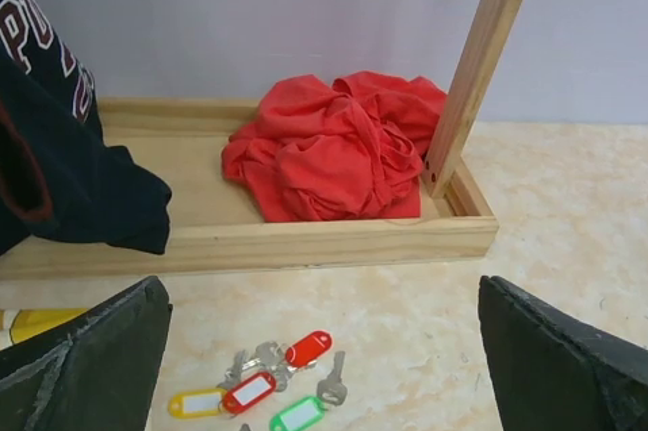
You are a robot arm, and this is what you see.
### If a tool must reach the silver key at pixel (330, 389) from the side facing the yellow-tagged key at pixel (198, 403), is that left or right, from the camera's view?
left

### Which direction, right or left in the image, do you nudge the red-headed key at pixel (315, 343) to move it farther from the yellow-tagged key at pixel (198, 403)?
right

